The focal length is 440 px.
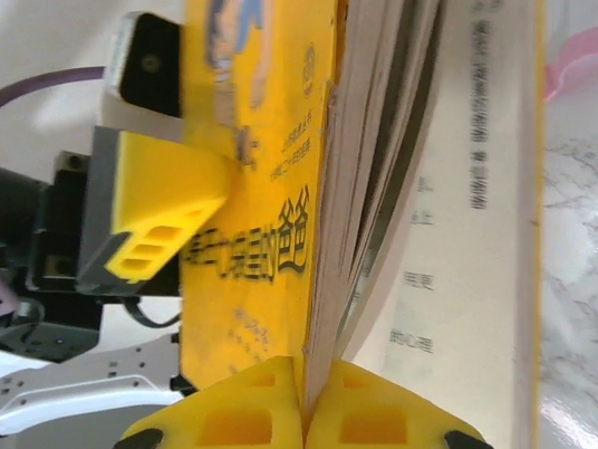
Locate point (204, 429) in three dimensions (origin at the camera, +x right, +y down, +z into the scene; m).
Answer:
(-0.014, 0.031, 0.067)

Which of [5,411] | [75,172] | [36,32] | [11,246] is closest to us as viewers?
[75,172]

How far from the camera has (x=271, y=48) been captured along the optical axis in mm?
108

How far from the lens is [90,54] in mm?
583

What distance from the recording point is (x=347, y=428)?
2.75 inches

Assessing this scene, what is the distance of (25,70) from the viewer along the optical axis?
1.838 feet

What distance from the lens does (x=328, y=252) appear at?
0.253 ft

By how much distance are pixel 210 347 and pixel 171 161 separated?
0.067 metres

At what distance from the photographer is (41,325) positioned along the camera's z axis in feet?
0.877

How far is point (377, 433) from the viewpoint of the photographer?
0.072 m

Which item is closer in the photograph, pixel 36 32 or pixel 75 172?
pixel 75 172

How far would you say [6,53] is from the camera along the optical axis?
1.791ft

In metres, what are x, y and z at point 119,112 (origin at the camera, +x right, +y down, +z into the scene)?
(-0.078, -0.049, 0.189)

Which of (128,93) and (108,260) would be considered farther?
(128,93)

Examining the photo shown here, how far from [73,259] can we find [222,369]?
0.291 ft

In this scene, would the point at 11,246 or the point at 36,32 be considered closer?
the point at 11,246

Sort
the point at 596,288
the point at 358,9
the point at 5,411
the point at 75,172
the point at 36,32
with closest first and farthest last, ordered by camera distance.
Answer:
1. the point at 358,9
2. the point at 75,172
3. the point at 596,288
4. the point at 5,411
5. the point at 36,32

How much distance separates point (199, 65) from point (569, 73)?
0.847 feet

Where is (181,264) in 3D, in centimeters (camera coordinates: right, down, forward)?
(-5.2, 1.8, 19.7)

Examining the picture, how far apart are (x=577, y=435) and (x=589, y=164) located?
162 millimetres

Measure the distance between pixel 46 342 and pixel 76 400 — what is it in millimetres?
175

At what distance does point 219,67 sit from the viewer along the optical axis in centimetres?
15.1

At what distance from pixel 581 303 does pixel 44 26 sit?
0.647 m
